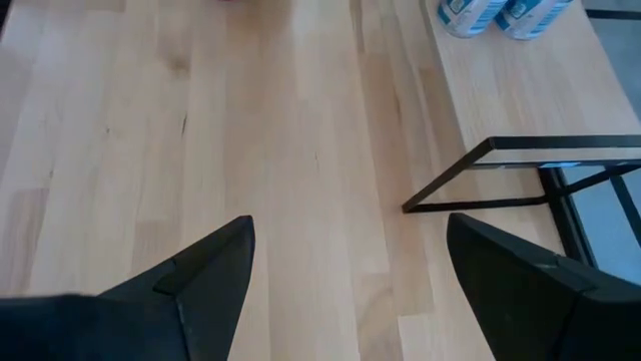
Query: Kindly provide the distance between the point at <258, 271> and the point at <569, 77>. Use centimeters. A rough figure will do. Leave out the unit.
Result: 38
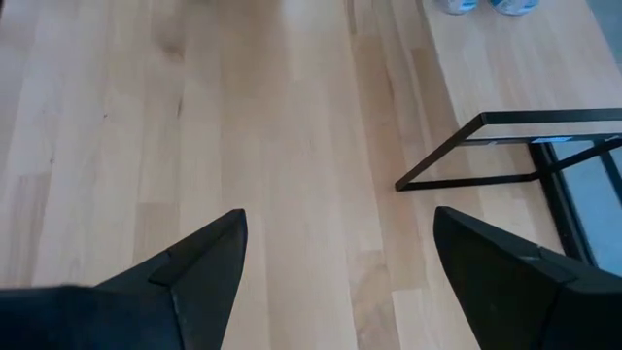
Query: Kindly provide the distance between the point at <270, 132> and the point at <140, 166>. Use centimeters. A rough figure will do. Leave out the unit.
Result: 16
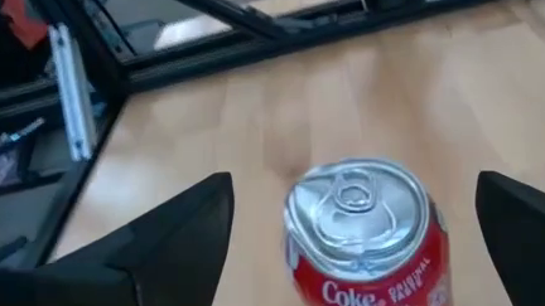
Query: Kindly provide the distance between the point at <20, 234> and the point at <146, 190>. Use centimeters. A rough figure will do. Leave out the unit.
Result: 156
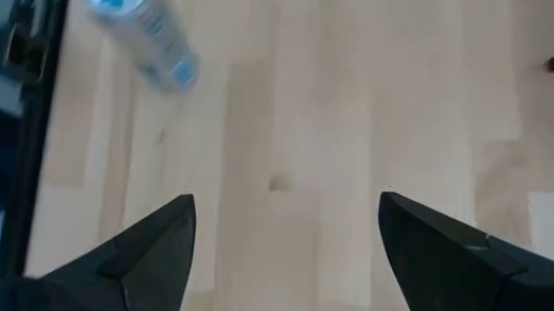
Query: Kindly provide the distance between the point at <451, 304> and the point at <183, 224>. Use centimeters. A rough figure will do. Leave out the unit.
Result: 6
